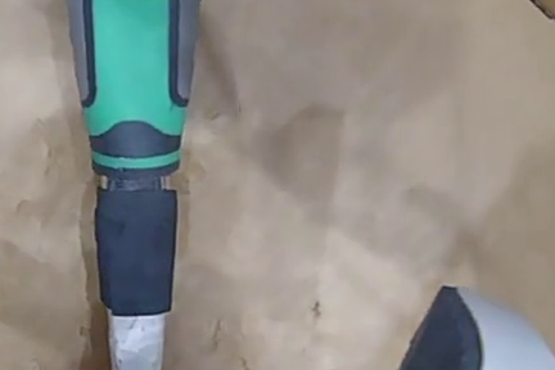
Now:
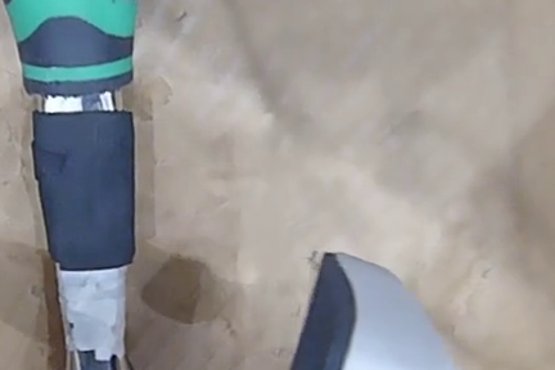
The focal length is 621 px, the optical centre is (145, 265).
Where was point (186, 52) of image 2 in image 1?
[218, 143]
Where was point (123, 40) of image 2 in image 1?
[175, 137]
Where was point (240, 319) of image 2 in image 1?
[253, 357]
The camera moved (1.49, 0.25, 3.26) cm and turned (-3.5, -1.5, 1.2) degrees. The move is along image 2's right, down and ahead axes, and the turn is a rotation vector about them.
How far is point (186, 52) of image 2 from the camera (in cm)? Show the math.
Same point in image 1: (218, 143)
Lens distortion: small
Corrected for the turn = (218, 143) rotated by (3.5, 1.5, -1.2) degrees = (233, 101)
Disparity in y = 101 - 52 = 49 px
Pixels from centre = 101 - 265 = -164 px
Depth = (focal length * move down - pixels from centre * move ahead) / disparity = (621 * 0.25 - (-164) * 3.26) / 49 = (155.25 - (-534.64)) / 49 = 689.89 / 49 = 14.1 cm
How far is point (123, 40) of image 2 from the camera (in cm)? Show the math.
Same point in image 1: (175, 137)
Lens distortion: small
Corrected for the turn = (175, 137) rotated by (3.5, 1.5, -1.2) degrees = (189, 96)
Disparity in x = 189 - 123 = 66 px
Pixels from centre = 189 - 145 = 44 px
Depth = (focal length * move right - pixels from centre * move ahead) / disparity = (621 * 1.49 - 44 * 3.26) / 66 = (925.29 - 143.44) / 66 = 781.85 / 66 = 11.8 cm
